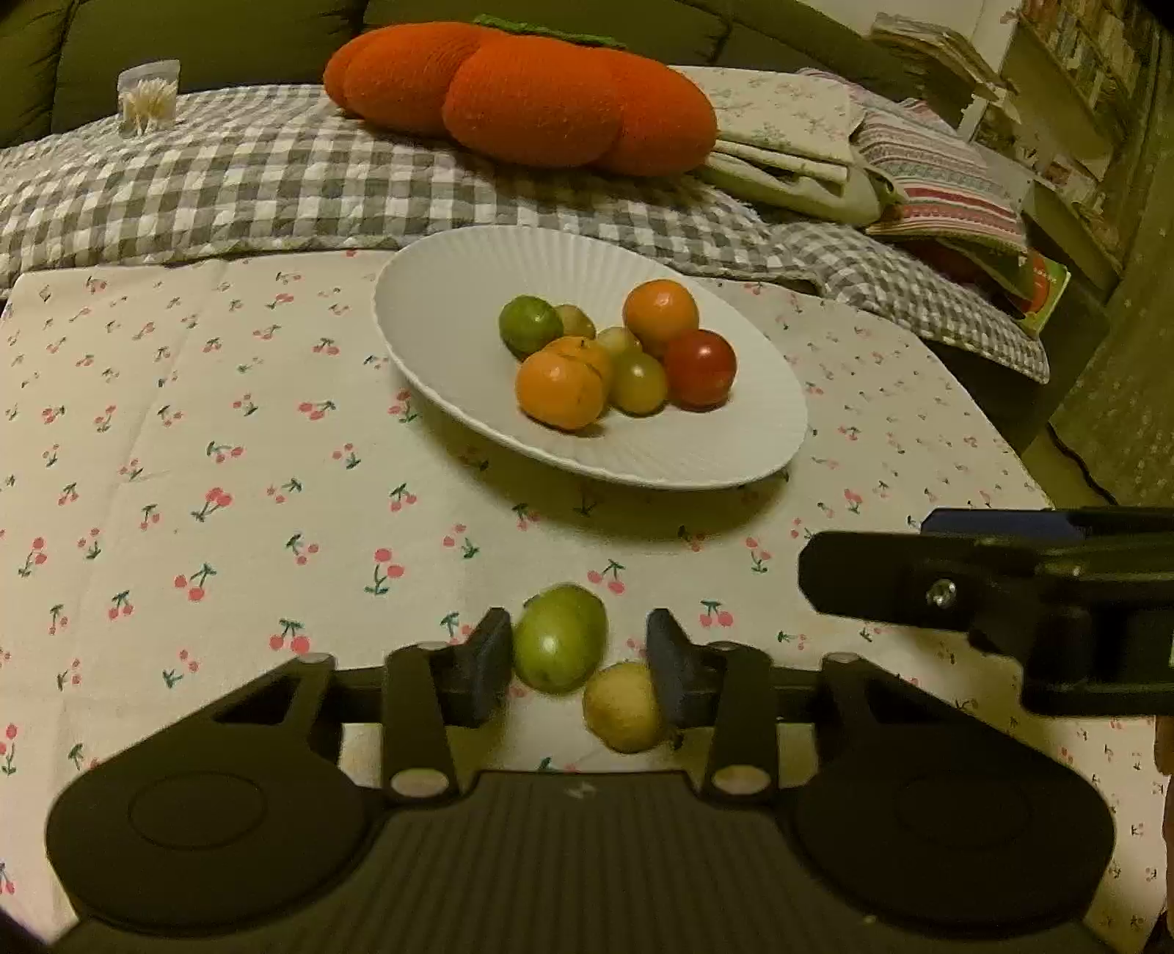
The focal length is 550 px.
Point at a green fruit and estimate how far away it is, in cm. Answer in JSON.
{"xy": [560, 634], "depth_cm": 15.5}
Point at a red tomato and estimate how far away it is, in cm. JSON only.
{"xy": [698, 359], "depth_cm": 24.3}
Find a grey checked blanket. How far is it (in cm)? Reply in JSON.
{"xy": [254, 166], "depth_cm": 28.0}
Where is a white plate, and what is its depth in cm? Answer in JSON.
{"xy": [442, 293], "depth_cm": 24.7}
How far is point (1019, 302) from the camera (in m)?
0.632
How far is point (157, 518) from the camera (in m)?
0.161
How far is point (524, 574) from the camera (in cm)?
19.0
